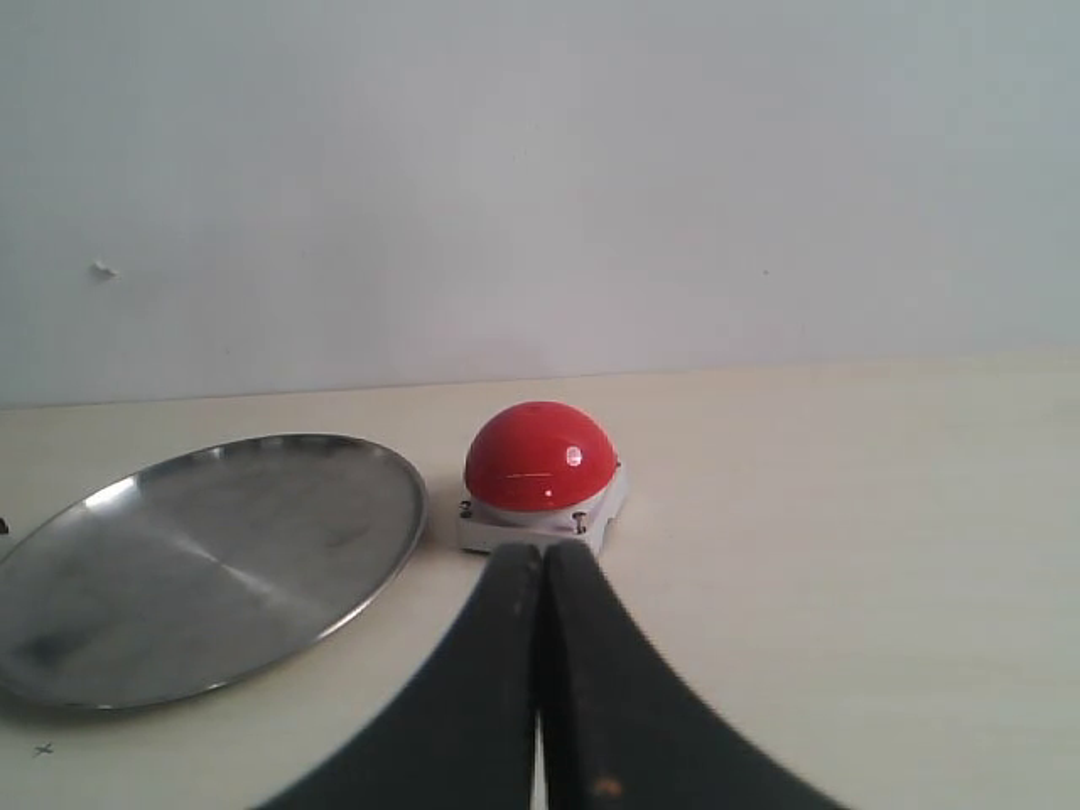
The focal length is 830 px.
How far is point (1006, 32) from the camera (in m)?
0.56
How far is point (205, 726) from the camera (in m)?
0.39
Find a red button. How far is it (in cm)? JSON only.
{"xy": [542, 456], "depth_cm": 46.5}
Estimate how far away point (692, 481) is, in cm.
53.7
